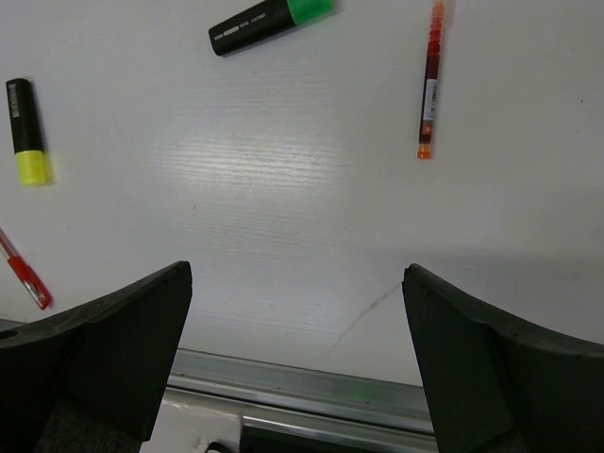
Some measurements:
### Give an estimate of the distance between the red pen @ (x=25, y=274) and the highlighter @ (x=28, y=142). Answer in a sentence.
The actual distance between the red pen @ (x=25, y=274) and the highlighter @ (x=28, y=142) is close to 139 mm.

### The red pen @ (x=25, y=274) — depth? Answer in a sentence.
The distance between the lens and the red pen @ (x=25, y=274) is 389 mm.

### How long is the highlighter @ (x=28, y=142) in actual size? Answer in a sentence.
In the real world, the longest dimension of the highlighter @ (x=28, y=142) is about 104 mm.

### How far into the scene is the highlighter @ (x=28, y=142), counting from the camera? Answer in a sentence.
From where the picture was taken, the highlighter @ (x=28, y=142) is about 362 mm away.

